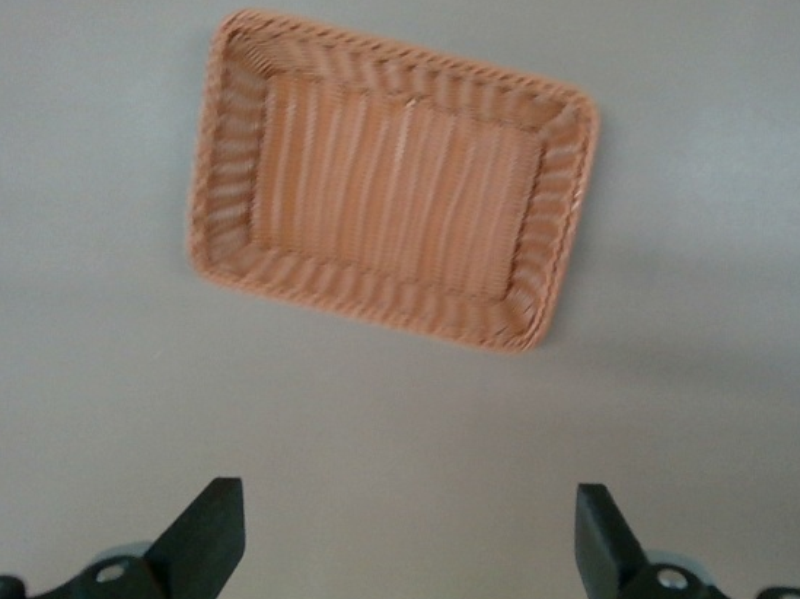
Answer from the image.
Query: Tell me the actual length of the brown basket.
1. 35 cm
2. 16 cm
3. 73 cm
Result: 1
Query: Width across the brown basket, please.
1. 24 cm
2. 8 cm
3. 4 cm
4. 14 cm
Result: 1
